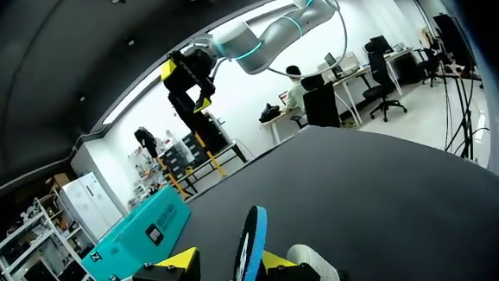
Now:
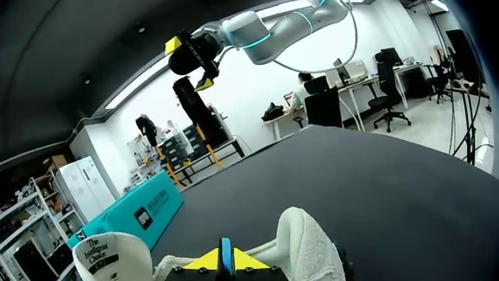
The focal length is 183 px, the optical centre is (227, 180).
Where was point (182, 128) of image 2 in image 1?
[181, 137]
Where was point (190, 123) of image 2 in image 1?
[188, 131]
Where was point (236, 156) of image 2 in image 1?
[238, 161]
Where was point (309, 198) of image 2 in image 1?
[312, 204]
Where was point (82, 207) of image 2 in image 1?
[88, 223]
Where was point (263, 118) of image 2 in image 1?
[261, 120]
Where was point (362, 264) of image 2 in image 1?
[363, 265]
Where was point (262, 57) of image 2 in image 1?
[255, 67]
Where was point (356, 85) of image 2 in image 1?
[350, 77]
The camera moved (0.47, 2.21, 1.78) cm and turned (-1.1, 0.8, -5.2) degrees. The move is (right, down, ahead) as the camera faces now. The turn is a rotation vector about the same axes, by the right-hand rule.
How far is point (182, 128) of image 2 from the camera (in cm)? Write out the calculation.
Match in image 1: (181, 137)
Lens distortion: small
Without the rotation = (181, 137) rotated by (1.1, -0.8, 5.2) degrees = (182, 129)
Disparity in y = 129 - 128 = 1 px, too small to triangulate
Depth ≈ 309.0 cm
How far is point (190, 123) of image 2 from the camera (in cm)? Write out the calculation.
Match in image 1: (188, 131)
Lens distortion: small
Without the rotation = (188, 131) rotated by (1.1, -0.8, 5.2) degrees = (190, 124)
Disparity in y = 124 - 123 = 1 px, too small to triangulate
Depth ≈ 304.9 cm
